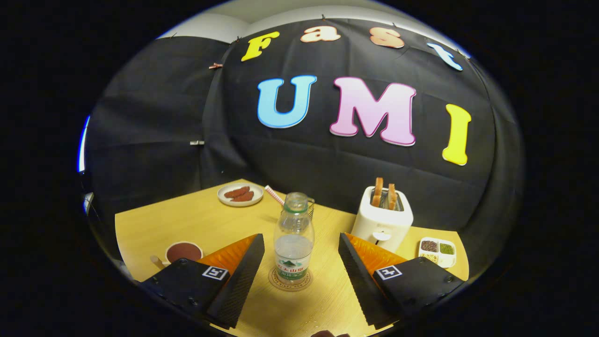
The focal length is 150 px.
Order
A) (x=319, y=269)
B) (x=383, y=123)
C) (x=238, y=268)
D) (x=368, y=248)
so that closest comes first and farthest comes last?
(x=238, y=268), (x=368, y=248), (x=319, y=269), (x=383, y=123)

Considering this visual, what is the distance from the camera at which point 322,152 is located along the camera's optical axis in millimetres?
638

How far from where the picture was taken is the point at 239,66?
734mm

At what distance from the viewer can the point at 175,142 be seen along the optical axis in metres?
0.78

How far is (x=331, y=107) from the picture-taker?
1.879ft

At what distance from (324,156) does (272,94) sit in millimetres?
458

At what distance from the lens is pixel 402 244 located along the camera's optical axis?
0.35m

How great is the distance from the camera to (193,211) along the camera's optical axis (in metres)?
0.48

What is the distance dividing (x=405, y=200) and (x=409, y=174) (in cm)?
25.2

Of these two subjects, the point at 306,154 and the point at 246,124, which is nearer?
the point at 306,154

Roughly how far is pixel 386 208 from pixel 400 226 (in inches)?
2.94

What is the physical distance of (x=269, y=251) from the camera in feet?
1.06

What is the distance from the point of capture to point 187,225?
0.39m

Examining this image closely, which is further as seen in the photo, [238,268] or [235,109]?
[235,109]

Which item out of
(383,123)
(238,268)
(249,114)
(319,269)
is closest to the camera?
(238,268)

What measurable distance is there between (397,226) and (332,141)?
1.512ft

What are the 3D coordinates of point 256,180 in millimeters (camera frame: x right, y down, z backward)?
(-273, 36, -864)

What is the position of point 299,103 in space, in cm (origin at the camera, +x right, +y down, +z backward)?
(-1.8, -37.1, -62.7)

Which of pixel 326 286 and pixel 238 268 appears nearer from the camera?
pixel 238 268

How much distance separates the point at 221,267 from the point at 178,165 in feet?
3.73

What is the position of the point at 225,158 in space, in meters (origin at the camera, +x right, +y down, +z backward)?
(-0.521, -0.127, -0.931)

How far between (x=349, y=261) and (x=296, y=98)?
72.1cm

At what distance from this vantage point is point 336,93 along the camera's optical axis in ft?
1.80
